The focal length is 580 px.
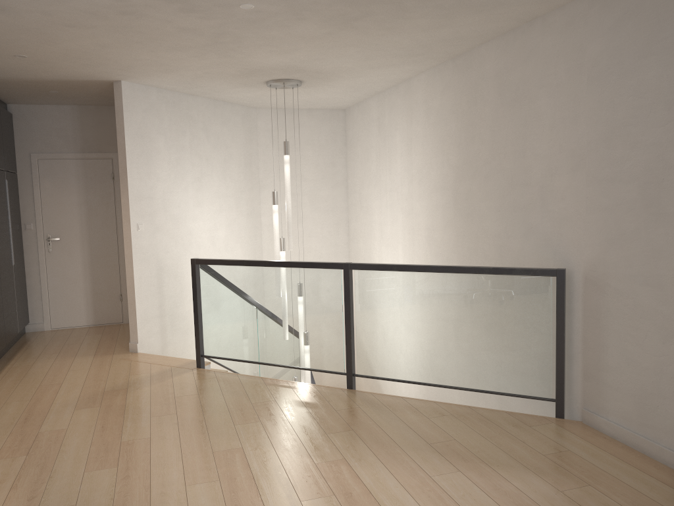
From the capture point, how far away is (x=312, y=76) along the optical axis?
227 inches

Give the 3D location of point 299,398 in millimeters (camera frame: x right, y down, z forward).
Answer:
(-288, 1103, 4438)

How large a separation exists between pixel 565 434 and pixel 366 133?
15.2 ft

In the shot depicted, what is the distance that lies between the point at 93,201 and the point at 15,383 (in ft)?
9.05

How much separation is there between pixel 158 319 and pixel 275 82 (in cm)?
274

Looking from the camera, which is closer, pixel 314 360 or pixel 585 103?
pixel 585 103

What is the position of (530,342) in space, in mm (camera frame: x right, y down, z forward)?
(1313, 604, 3955)

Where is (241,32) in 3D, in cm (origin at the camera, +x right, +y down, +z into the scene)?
(-68, -157, 416)

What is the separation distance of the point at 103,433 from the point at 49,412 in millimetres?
715

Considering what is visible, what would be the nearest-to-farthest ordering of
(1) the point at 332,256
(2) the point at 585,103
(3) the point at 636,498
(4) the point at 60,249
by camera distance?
(3) the point at 636,498, (2) the point at 585,103, (4) the point at 60,249, (1) the point at 332,256

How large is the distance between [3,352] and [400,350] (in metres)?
4.22

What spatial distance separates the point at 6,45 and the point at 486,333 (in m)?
4.07

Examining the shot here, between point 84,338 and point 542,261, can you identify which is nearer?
point 542,261

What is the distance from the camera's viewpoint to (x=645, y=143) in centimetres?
322

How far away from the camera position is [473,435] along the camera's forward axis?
12.0ft

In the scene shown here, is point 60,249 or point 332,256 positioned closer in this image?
point 60,249

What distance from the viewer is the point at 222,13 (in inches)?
147

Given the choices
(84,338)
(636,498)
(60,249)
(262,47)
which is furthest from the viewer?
(60,249)

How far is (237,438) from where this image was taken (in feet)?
12.2

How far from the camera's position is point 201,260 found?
5.18 m

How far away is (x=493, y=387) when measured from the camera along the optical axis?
13.5ft

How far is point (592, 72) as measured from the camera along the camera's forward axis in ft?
11.7

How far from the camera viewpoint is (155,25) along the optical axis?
393 centimetres
